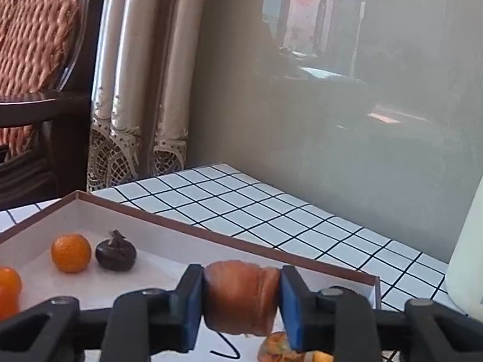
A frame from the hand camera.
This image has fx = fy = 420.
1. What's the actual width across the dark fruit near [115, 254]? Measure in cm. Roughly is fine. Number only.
4
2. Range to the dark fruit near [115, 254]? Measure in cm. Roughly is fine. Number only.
38
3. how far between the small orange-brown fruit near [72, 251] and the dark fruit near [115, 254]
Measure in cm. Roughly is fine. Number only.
4
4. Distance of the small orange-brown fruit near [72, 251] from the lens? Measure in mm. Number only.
361
